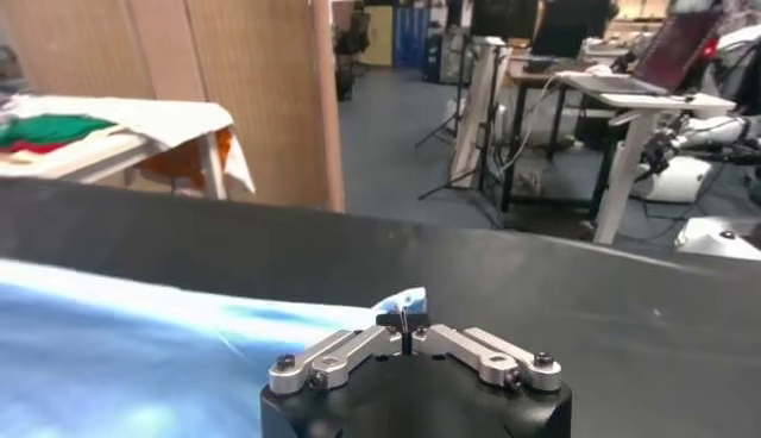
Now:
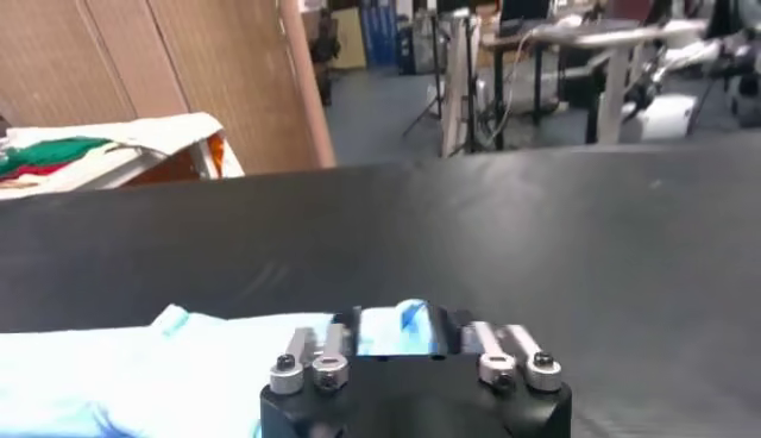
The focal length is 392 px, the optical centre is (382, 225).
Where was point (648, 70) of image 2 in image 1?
[668, 135]
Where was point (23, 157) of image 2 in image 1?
[22, 131]
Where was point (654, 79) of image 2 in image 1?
[673, 144]
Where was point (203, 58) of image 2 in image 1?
[227, 42]
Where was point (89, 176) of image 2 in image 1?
[85, 162]
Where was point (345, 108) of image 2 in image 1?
[363, 107]
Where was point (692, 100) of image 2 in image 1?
[708, 165]
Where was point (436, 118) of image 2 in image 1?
[452, 134]
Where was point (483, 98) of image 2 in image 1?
[501, 124]
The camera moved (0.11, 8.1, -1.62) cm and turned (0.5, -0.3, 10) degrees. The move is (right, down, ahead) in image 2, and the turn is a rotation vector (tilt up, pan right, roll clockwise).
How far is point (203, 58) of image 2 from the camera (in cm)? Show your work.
Same point in image 1: (227, 42)
Lens distortion: small
Without the rotation = (227, 42) rotated by (-0.5, 0.3, -10) degrees = (201, 76)
Disparity in y = 76 - 58 = 18 px
Pixels from centre = 76 - 225 = -149 px
Depth = (focal length · move down - pixels from centre · move ahead) / disparity = (392 · 8.1 - (-149) · (-1.62)) / 18 = (3175.2 - 241.38) / 18 = 2933.82 / 18 = 163.0 cm
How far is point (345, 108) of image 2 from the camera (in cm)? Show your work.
Same point in image 1: (363, 107)
Lens distortion: small
Without the rotation = (363, 107) rotated by (-0.5, 0.3, -10) degrees = (345, 116)
Disparity in y = 116 - 108 = 8 px, too small to triangulate
Estimated depth ≈ 444.9 cm
